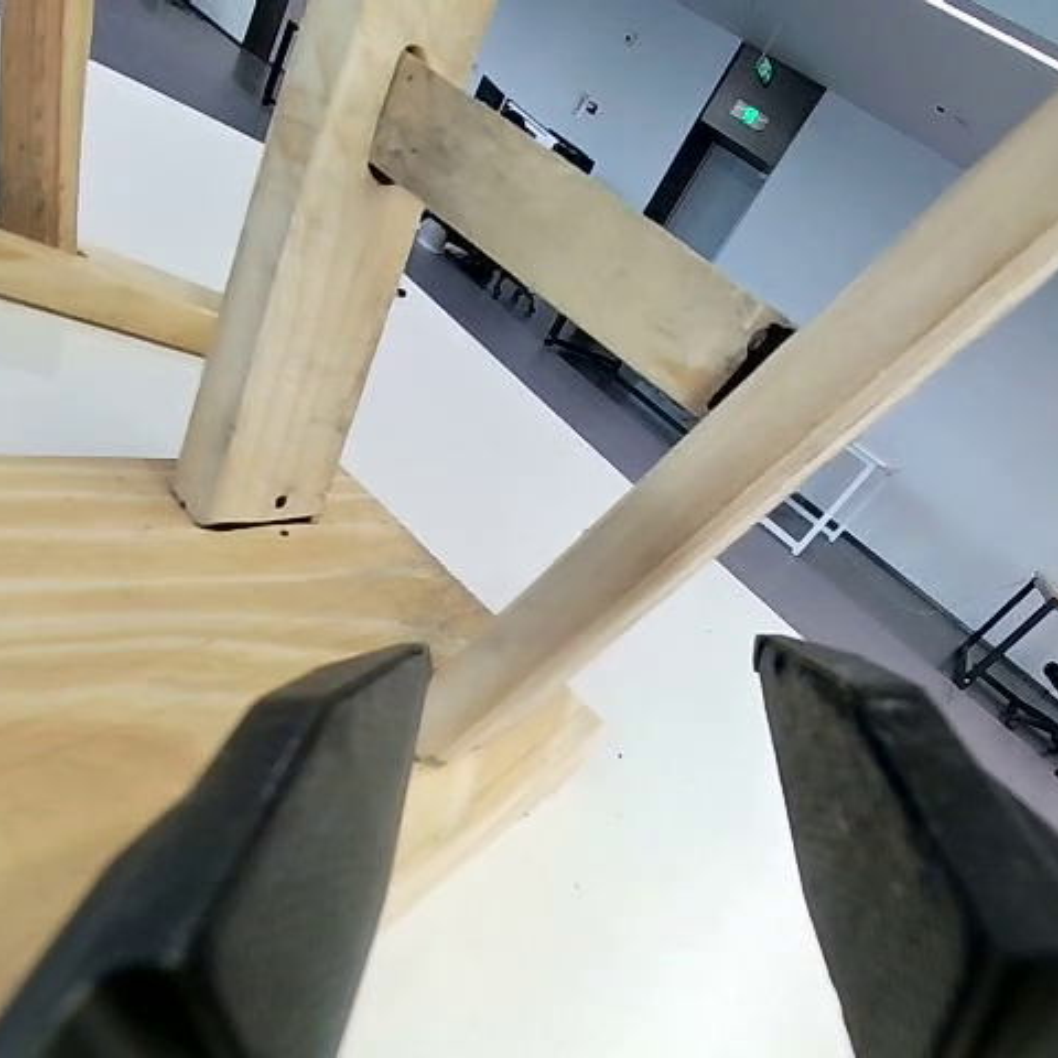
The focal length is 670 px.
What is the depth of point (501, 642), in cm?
14.2
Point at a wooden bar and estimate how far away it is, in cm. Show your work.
Pixel: (543, 219)
Endpoints: (523, 281), (598, 181)
Apparent size = sqrt((598 - 523)**2 + (281 - 181)**2) = 125 px
Actual size ~ 2.4 cm
Distance = focal length * actual size / apparent size = 670 * 2.4 / 125 = 12.9 cm
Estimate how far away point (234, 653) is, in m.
0.157
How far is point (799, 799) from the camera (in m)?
0.086
